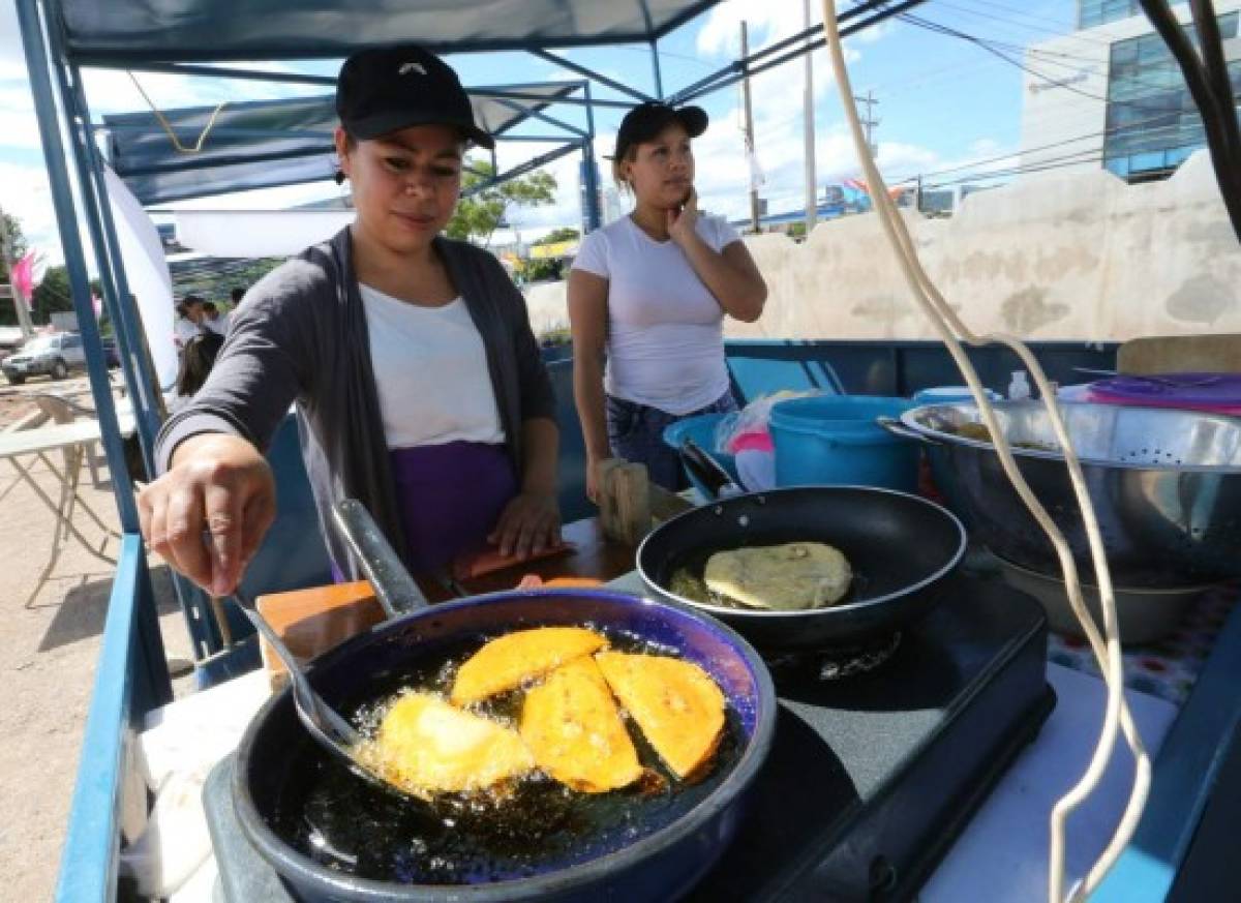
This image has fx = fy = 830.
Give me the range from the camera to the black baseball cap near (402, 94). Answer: 105.4 cm
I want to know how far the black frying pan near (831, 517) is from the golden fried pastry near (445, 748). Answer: 50.4 cm
